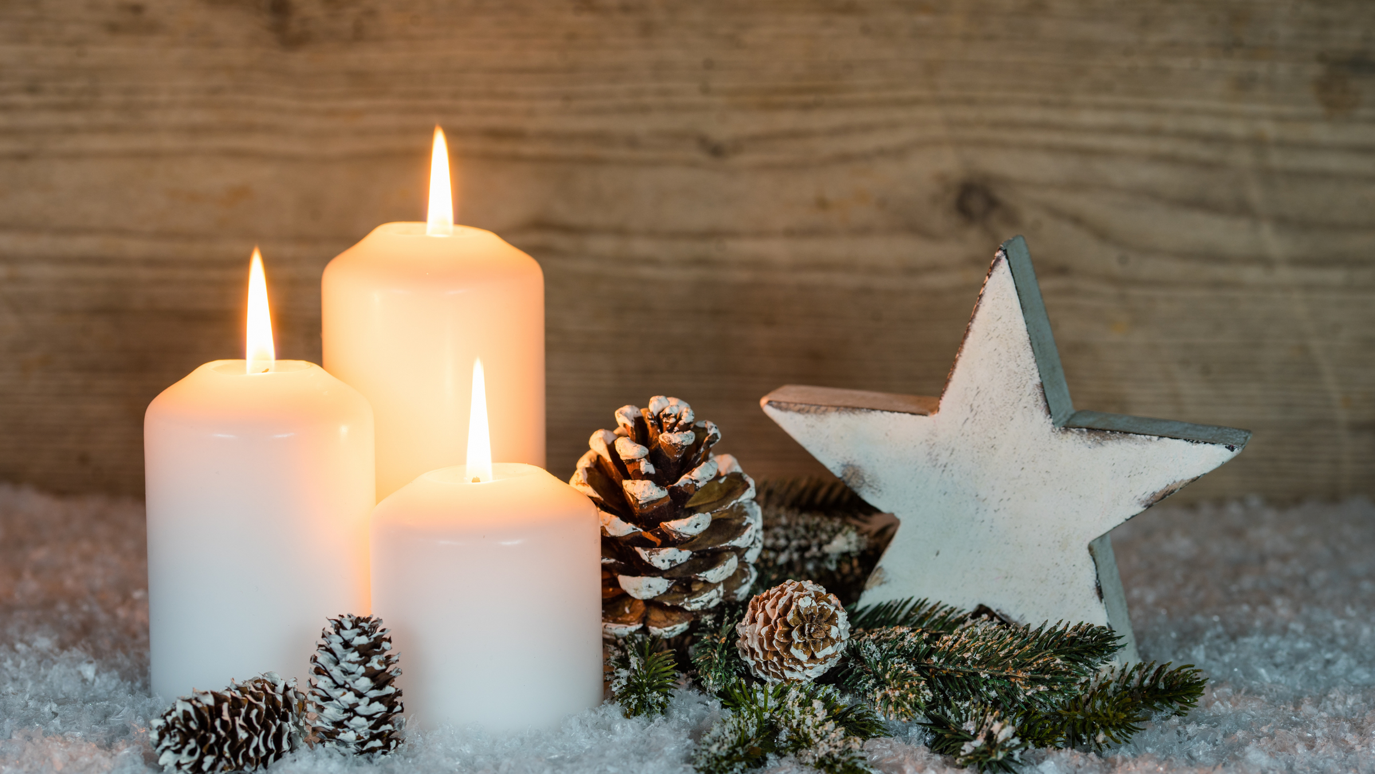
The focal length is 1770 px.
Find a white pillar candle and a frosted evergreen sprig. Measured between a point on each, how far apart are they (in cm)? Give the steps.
White pillar candle: pixel (255, 515), depth ≈ 51.2 cm
Frosted evergreen sprig: pixel (973, 665), depth ≈ 51.7 cm
Difference in the image plane ≈ 21.2 cm
Depth difference = 51.7 - 51.2 = 0.5 cm
Total distance = √(difference in the image plane² + depth difference²) = √(21.2² + 0.5²) = 21.2 cm
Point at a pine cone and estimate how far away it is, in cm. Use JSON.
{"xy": [668, 519], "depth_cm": 54.0}
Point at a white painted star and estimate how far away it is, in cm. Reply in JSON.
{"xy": [1004, 468], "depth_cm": 55.2}
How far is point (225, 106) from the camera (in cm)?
71.6
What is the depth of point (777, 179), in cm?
72.0
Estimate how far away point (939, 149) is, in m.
0.719
